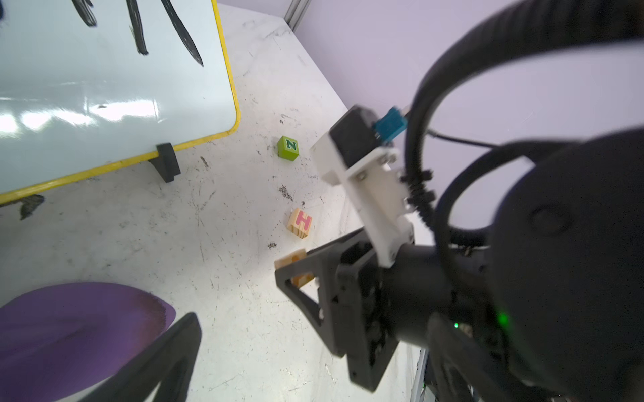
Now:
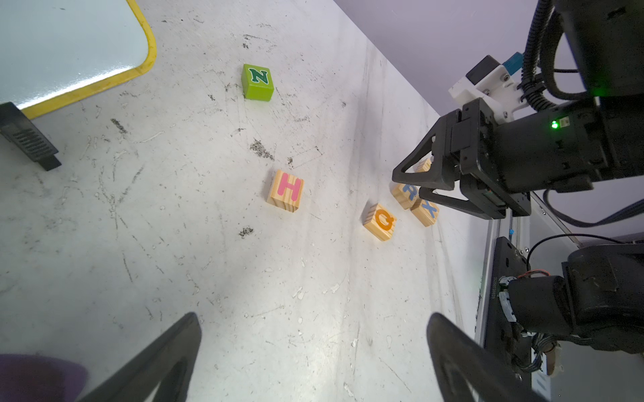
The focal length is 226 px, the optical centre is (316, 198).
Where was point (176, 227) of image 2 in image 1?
[231, 233]
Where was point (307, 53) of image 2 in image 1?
[319, 132]
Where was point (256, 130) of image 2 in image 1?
[284, 179]
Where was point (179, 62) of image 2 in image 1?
[241, 126]
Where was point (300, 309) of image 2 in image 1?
hidden
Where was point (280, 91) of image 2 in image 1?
[300, 155]
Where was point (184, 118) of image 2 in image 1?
[242, 163]
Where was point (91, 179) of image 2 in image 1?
[187, 192]
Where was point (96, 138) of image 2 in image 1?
[191, 167]
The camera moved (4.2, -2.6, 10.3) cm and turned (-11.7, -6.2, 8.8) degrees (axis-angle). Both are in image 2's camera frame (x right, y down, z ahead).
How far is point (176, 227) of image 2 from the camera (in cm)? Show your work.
In image 1: (231, 233)
Lens distortion: small
With the camera's turn undone = (231, 233) rotated by (11.7, 6.2, -8.8) degrees = (261, 196)
Disparity in x = 261 − 176 = 85 px
Pixels from centre = 261 − 316 = -55 px
Depth = (focal length × move right − pixels from centre × move ahead) ÷ disparity = (226 × 4.2 − (-55) × 10.3) ÷ 85 = (949.2 − (-566.5)) ÷ 85 = 1515.7 ÷ 85 = 17.8 cm
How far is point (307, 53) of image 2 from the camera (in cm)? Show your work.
In image 1: (319, 132)
Lens distortion: small, but non-square pixels can throw off triangulation
Estimated depth ≈ 33.2 cm
